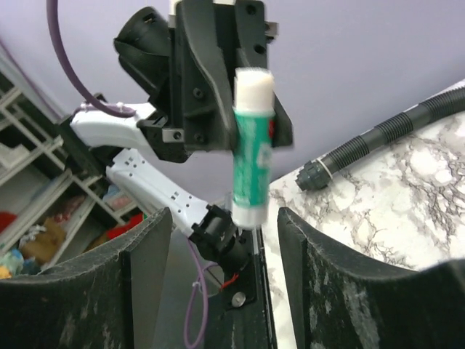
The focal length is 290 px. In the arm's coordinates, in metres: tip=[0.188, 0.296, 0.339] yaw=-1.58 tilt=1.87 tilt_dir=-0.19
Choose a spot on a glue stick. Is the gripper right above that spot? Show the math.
Glue stick: at (251, 145)
Going straight down, the gripper lands at: (228, 219)
Error right in the picture ≈ 0.031 m
Error up in the picture ≈ -0.001 m
Picture right, in the arm's axes = (cos(yaw), sin(yaw)) = (cos(-1.58), sin(-1.58)) = (-0.009, -1.000)
Picture up, in the arm's axes = (-sin(yaw), cos(yaw)) = (1.000, -0.009)
Move = error right * picture right + error up * picture up = 0.031 * (-0.009, -1.000) + (-0.001) * (1.000, -0.009) = (-0.001, -0.031) m
Goal = tip + move = (0.188, 0.296) + (-0.001, -0.031) = (0.187, 0.265) m
Distance to move = sqrt((-0.001)^2 + (-0.031)^2) = 0.031 m
Lined up (within 0.02 m)? 0.031 >= 0.02, so no
